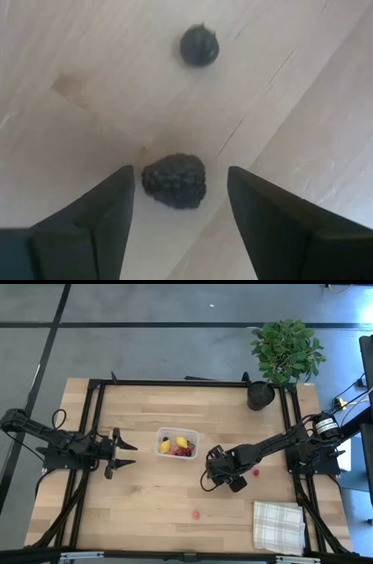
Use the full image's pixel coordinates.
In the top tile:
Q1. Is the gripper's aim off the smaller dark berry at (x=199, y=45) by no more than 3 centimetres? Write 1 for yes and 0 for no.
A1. 0

